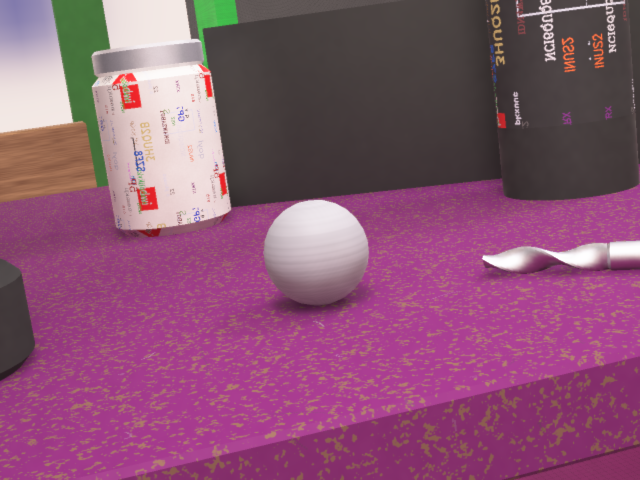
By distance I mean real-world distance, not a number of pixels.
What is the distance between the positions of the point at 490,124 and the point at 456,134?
0.02 meters

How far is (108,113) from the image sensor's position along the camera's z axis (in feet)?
1.81

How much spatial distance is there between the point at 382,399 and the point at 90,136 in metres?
3.25

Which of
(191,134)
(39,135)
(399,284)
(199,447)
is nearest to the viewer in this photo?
(199,447)

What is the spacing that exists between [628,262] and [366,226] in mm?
184

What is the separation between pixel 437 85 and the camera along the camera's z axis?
1.990ft

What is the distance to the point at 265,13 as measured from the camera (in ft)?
16.81

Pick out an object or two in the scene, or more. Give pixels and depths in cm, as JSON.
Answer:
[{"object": "jar", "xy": [160, 138], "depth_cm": 54.7}]

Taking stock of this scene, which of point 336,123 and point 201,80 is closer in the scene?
point 201,80

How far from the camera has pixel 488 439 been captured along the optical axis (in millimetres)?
258

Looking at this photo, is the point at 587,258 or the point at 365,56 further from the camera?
the point at 365,56

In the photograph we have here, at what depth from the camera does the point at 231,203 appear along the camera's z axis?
642 mm

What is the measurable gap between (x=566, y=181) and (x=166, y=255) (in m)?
0.22

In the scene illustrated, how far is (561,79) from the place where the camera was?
0.50m

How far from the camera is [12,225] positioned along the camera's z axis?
0.70 meters

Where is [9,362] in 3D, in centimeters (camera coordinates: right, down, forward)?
(-10.4, 4.1, 31.6)

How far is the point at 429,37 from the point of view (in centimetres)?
60.1

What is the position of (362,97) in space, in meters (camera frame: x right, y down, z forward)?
(0.028, -0.093, 0.615)
